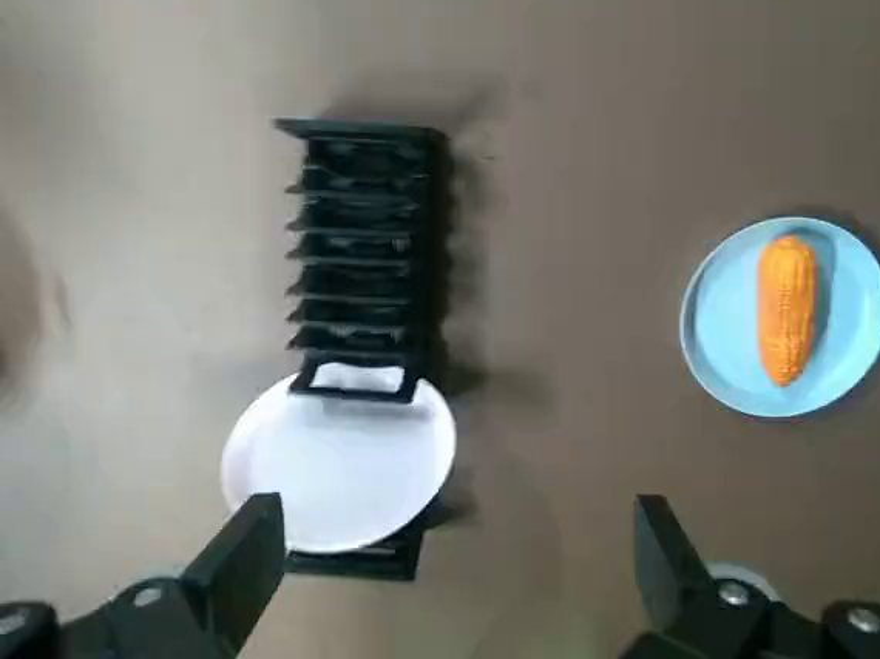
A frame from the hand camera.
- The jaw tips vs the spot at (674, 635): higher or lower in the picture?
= higher
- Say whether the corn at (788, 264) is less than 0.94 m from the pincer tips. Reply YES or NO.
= YES
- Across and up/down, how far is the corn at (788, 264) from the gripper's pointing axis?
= right: 0.252 m; up: 0.037 m
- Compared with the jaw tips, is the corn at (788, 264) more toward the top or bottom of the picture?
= top
